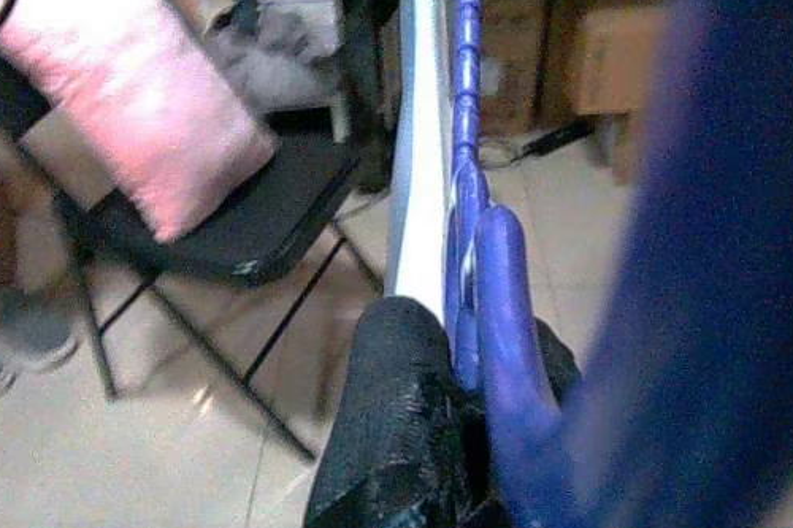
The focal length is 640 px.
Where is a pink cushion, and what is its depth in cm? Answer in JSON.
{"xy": [97, 40], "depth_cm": 78.8}
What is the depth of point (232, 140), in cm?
93.5
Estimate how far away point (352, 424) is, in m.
0.070
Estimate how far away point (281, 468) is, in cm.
101.0
